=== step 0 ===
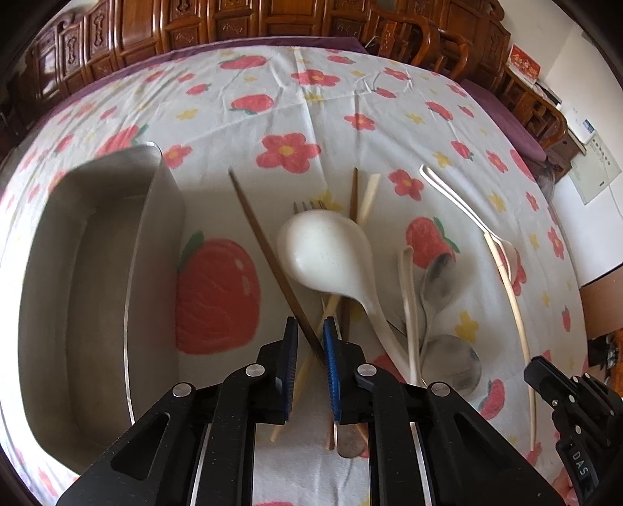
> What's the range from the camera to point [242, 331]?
134 millimeters
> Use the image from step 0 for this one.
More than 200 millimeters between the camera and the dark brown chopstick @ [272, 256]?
nope
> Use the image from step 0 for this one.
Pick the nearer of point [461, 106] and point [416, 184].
point [416, 184]
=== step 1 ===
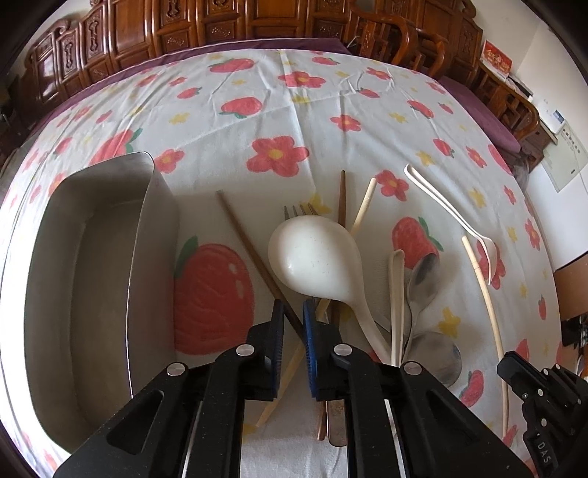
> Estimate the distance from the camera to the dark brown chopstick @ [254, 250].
154 millimeters
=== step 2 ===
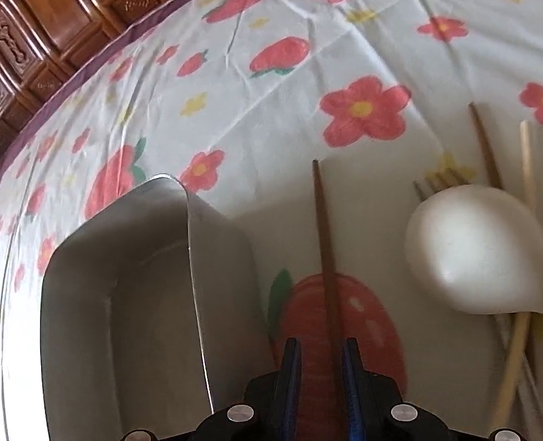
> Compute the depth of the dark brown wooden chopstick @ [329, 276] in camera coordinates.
149 millimeters
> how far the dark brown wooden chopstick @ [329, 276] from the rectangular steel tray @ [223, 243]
49 millimeters
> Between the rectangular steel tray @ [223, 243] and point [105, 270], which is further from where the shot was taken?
point [105, 270]
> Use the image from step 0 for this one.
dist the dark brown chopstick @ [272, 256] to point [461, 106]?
445 millimeters
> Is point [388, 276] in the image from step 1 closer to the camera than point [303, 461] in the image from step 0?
nope
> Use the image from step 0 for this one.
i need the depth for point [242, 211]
164 millimeters
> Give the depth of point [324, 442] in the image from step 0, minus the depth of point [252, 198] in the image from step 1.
-58 millimeters
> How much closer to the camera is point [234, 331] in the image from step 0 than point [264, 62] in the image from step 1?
154 millimeters
